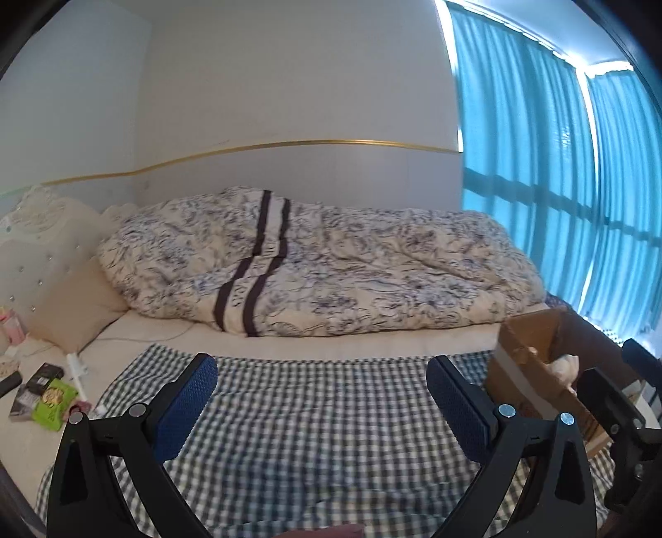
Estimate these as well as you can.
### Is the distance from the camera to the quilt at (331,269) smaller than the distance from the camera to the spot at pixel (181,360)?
No.

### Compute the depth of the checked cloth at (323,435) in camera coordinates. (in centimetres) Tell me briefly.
Around 35.0 centimetres.

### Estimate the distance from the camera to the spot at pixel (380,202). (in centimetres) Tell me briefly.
Depth: 128.9 centimetres.

